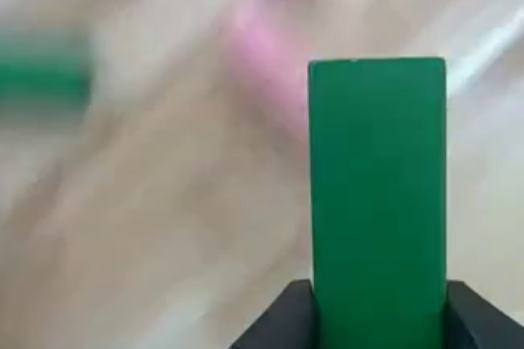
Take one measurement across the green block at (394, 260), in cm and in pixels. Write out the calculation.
Actual span ≈ 2.2 cm
Edge pixels: (314, 260), (445, 260)
Span in pixels = 445 − 314 = 131 px
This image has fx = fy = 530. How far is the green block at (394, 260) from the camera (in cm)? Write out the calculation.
Depth = focal length × actual span / span in pixels = 530 × 2.2 / 131 = 8.9 cm
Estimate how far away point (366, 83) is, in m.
0.084
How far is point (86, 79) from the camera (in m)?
0.216
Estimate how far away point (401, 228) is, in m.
0.087
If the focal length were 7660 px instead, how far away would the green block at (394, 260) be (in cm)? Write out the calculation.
Depth = focal length × actual span / span in pixels = 7660 × 2.2 / 131 = 128.6 cm
